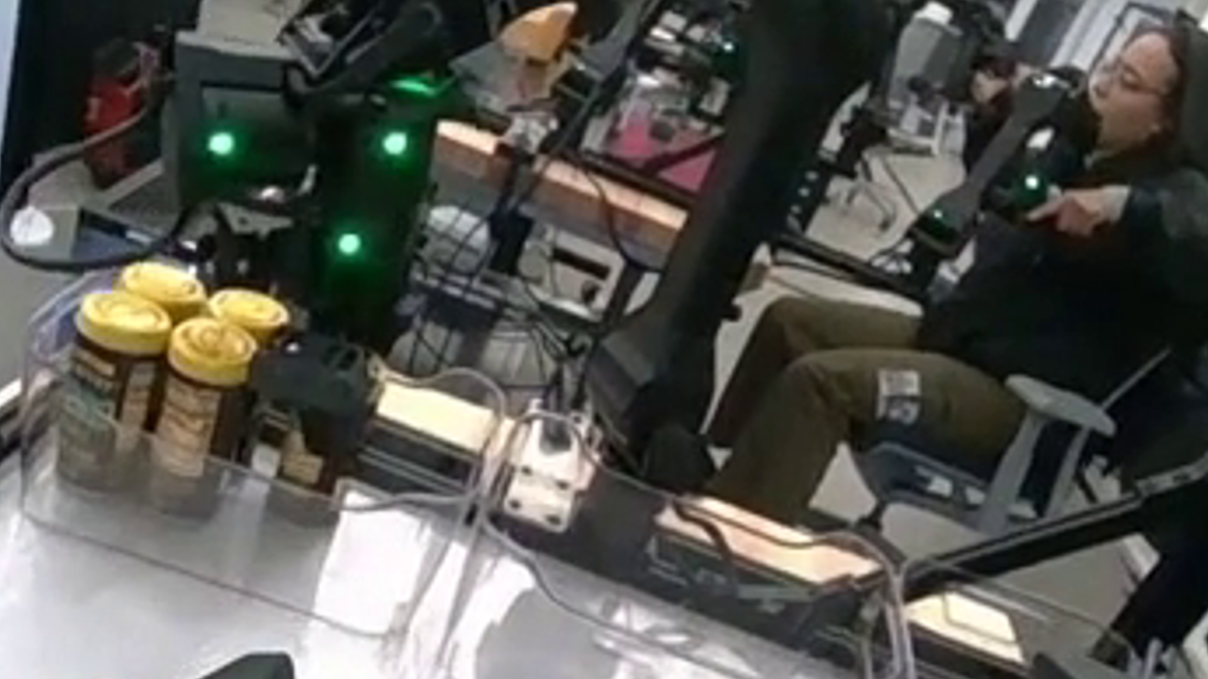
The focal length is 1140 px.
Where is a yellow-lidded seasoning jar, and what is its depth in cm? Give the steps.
Location: (113, 383)
Edges: (93, 489), (128, 296)
Size in pixels = √((128 - 93)² + (489 - 296)²) = 196 px
Physical size ≈ 11.2 cm
Depth = focal length × physical size / size in pixels = 1140 × 11.2 / 196 = 65.1 cm
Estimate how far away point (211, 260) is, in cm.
63.1
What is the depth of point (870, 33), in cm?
60.0
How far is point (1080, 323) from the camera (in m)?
1.740
